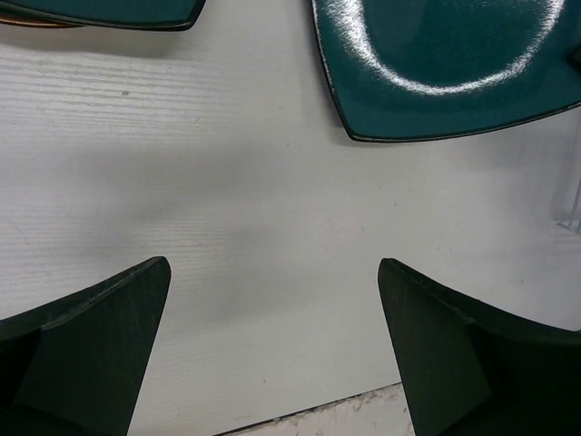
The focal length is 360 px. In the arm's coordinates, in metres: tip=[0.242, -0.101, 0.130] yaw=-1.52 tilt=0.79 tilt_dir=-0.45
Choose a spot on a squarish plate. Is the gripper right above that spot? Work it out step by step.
Squarish plate: pixel (446, 64)
Spot straight below the gripper: (208, 216)
Gap right in the picture ≈ 0.169 m
Gap up in the picture ≈ 0.109 m
Picture right, in the arm's axes = (cos(yaw), sin(yaw)) = (cos(-1.52), sin(-1.52)) = (0.051, -0.999)
Picture up, in the arm's axes = (-sin(yaw), cos(yaw)) = (0.999, 0.051)
Move = gap right × picture right + gap up × picture up = 0.169 × (0.051, -0.999) + 0.109 × (0.999, 0.051) = (0.118, -0.163) m
Target = tip + move = (0.242, -0.101) + (0.118, -0.163) = (0.360, -0.264) m
Distance to move = √(0.118² + (-0.163)²) = 0.201 m
Lined up (within 0.02 m)? 0.201 ≥ 0.02, so no
